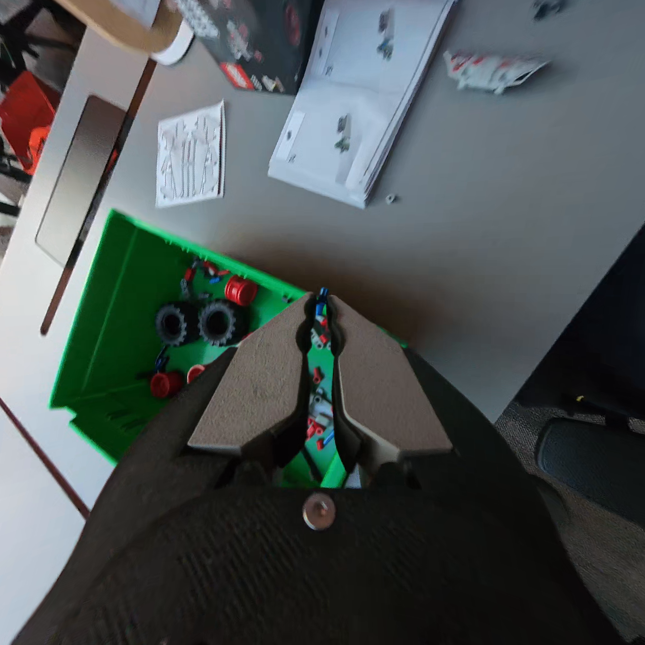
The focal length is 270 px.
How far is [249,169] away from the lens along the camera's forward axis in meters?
0.326

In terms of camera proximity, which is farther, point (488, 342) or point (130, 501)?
point (488, 342)

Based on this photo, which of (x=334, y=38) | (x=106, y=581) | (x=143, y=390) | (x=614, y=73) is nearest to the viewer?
(x=106, y=581)

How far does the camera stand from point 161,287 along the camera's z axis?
32.6cm

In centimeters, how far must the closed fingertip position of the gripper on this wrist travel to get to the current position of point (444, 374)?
16.7

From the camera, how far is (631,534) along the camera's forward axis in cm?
79.0

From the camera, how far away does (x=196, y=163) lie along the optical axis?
350 mm

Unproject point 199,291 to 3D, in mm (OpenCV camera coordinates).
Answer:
(-155, -39, 342)

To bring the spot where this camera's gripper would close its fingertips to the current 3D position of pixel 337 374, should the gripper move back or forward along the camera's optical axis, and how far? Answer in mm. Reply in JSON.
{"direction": "back", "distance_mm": 67}

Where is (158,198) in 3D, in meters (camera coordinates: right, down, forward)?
(-0.225, -0.170, 0.370)

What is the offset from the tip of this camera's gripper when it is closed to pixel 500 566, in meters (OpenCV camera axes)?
(0.029, 0.054, -0.109)

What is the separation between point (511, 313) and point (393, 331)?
102 millimetres

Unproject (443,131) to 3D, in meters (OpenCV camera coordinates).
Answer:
(0.115, -0.182, 0.257)

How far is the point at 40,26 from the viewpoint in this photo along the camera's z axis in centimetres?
160.9

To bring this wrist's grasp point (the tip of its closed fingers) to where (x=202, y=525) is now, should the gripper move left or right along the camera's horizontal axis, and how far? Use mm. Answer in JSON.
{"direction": "left", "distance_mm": 21}

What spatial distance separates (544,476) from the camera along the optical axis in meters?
0.874

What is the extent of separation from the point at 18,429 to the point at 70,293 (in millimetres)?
260

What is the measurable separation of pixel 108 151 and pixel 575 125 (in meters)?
0.565

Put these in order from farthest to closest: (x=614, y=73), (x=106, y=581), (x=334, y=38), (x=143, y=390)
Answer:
(x=143, y=390) > (x=334, y=38) > (x=614, y=73) > (x=106, y=581)

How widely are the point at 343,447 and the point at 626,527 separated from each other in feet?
4.173

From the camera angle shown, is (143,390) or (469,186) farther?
(143,390)

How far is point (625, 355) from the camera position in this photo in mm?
290

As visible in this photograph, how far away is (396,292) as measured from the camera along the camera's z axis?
0.270 m

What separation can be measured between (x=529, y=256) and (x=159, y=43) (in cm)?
42.7

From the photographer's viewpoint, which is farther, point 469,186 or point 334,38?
point 334,38

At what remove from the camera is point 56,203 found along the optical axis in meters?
0.439

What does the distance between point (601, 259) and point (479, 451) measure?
0.257 metres
